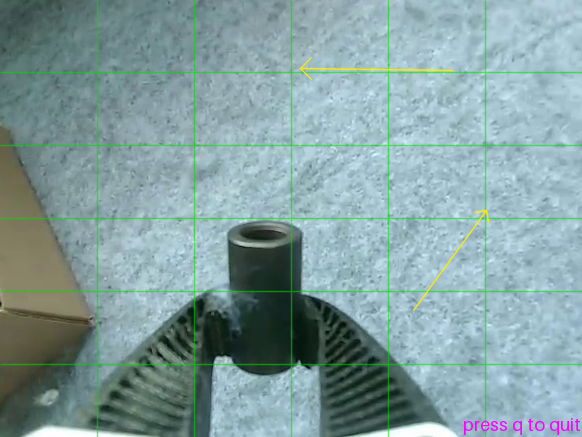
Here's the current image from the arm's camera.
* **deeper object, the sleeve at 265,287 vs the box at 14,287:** the box
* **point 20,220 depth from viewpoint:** 221 millimetres
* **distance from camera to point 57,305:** 200 millimetres
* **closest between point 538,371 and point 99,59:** point 538,371
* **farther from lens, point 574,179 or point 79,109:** point 79,109
